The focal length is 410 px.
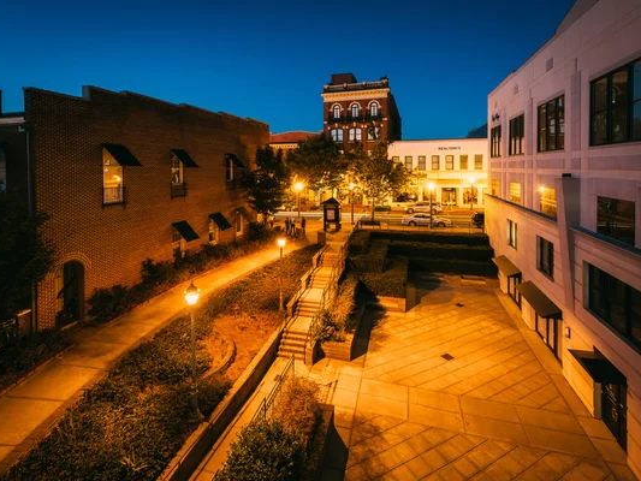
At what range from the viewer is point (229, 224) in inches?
1018

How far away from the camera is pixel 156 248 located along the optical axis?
781 inches

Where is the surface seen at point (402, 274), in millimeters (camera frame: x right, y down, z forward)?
(4490, 1886, 22839)

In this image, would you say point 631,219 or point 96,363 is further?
point 96,363

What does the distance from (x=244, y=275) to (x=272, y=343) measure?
7.40 m

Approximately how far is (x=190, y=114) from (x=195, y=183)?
3.76 meters

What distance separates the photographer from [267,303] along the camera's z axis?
60.7 ft

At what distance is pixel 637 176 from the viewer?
32.3 feet

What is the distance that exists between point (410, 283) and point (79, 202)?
1880cm

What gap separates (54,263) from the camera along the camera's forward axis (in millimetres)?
13621

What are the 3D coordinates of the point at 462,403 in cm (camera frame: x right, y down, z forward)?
(430, 495, 1264)

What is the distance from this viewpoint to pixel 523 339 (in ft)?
58.1

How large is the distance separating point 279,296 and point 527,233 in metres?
11.8

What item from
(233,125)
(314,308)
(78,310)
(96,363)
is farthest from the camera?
(233,125)

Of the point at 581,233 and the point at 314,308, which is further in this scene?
the point at 314,308

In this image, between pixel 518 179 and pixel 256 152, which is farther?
pixel 256 152

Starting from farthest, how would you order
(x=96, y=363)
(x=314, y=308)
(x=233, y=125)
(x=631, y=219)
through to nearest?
(x=233, y=125) > (x=314, y=308) > (x=96, y=363) > (x=631, y=219)

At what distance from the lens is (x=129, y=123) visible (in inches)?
694

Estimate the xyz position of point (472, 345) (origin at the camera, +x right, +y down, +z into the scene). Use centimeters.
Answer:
(616, 428, 1696)

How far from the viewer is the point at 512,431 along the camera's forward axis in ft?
37.2

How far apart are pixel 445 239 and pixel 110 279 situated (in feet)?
75.9

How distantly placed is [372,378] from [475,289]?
13966 mm

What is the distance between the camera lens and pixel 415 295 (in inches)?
938
